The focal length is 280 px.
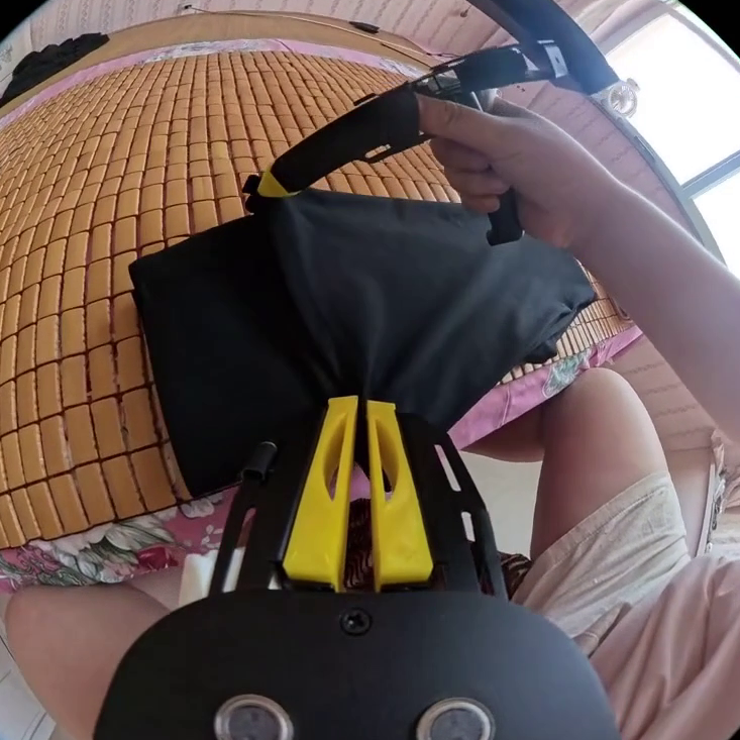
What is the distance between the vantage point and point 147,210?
193 mm

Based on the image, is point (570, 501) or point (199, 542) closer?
point (199, 542)

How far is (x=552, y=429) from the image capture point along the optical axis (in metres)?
0.390

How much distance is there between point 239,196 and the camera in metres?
0.233

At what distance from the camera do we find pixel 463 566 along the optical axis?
56 millimetres

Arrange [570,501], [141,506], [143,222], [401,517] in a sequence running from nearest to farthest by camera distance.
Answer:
[401,517] < [141,506] < [143,222] < [570,501]

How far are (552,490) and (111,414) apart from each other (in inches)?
18.53

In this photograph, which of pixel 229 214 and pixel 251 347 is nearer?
pixel 251 347

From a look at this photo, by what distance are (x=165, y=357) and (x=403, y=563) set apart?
0.574ft

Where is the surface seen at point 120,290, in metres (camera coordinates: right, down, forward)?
(-0.196, -0.069, 0.170)

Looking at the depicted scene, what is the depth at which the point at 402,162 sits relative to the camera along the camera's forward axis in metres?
0.360

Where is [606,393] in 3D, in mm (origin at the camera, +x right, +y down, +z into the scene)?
(364, 26, 350)

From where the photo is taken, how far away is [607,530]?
0.658 ft

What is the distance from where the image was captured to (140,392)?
159 mm

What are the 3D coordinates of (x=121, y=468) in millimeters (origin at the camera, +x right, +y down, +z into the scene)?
(-167, 61, 138)

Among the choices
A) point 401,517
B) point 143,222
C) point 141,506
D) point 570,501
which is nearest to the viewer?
point 401,517

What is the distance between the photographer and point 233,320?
0.579 ft

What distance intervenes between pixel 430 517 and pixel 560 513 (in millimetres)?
320

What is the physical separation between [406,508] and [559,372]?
393mm

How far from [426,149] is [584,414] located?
0.489 metres

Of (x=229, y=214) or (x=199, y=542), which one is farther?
(x=229, y=214)

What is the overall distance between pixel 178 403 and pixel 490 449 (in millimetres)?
551

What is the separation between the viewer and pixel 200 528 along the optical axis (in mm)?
160
